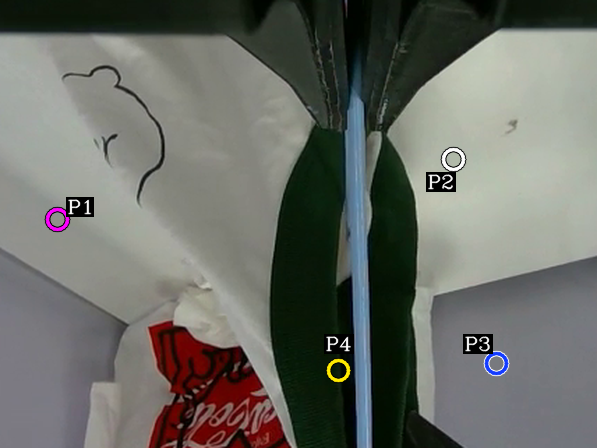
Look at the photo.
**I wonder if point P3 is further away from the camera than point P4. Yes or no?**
Yes.

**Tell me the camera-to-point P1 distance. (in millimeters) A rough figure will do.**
604

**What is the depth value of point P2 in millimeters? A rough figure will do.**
522

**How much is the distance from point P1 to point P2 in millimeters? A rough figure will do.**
415

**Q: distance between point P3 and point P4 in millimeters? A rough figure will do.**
594

